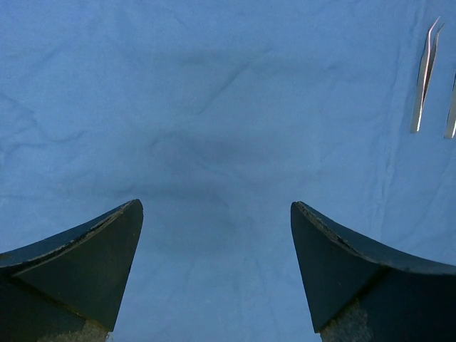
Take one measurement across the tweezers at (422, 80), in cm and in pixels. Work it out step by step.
Physical size ≈ 12.1 cm
Edges: (411, 132), (437, 18)
Size in the image = √((437 − 411)² + (132 − 18)²) = 117 px
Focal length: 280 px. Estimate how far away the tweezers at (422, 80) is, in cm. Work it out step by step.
Distance from the camera = focal length × physical size / size in the image = 280 × 12.1 / 117 = 29.0 cm
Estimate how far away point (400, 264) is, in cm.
6.7
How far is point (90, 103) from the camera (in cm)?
24.2
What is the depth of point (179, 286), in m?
0.293
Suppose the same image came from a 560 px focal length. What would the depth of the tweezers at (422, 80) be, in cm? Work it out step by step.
Distance from the camera = focal length × physical size / size in the image = 560 × 12.1 / 117 = 57.9 cm
